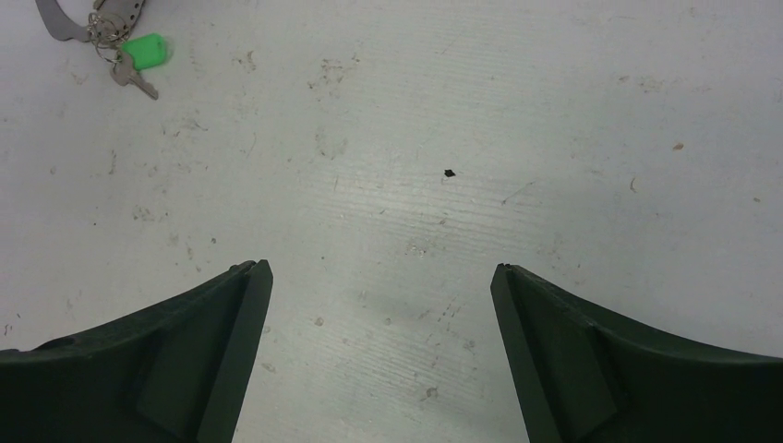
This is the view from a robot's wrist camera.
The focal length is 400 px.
Decreasing the gripper's distance from the green-tagged key at column 145, row 48 requires a lateral move to the left.
On the horizontal axis of the image, the gripper is positioned relative to the bare silver key at column 126, row 76 on the right.
